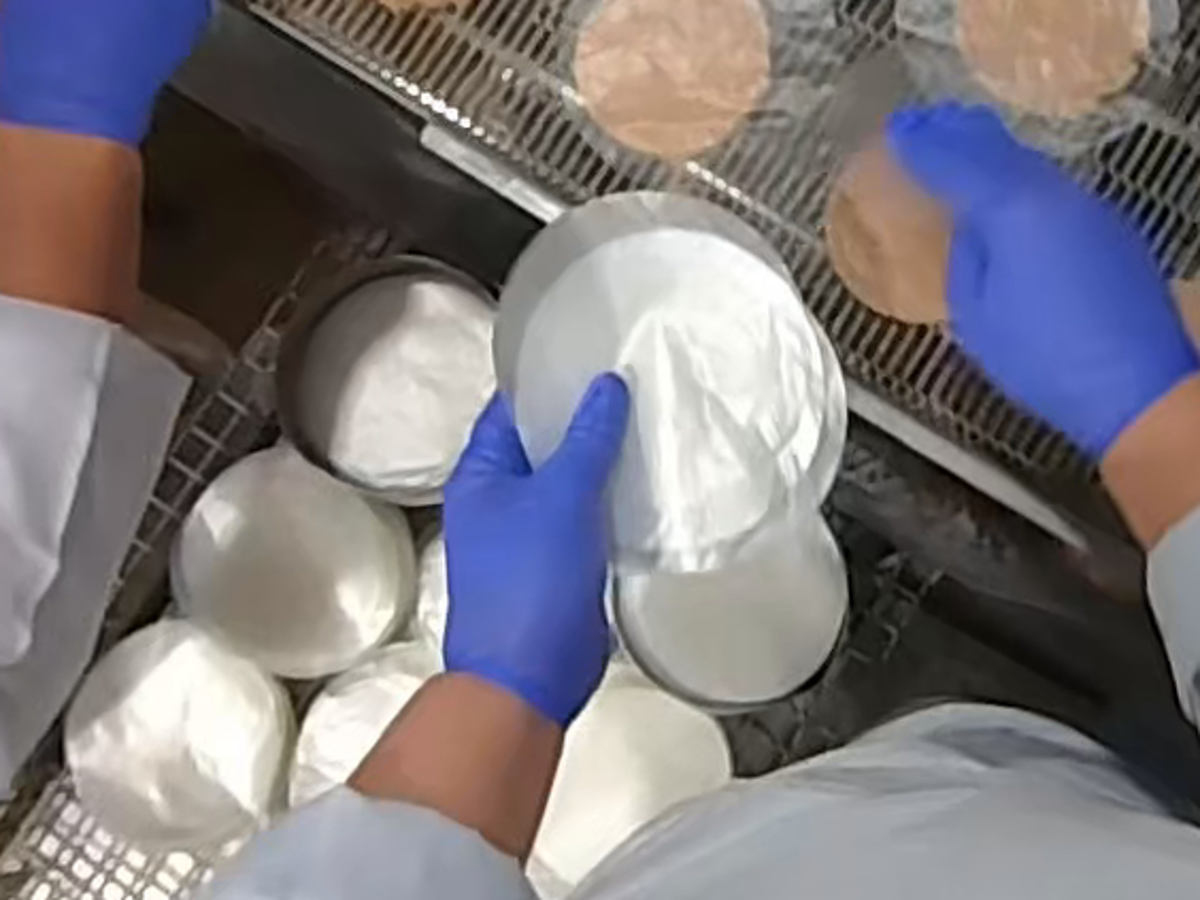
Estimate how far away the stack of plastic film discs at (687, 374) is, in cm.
52.7
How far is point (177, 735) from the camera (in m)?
0.83
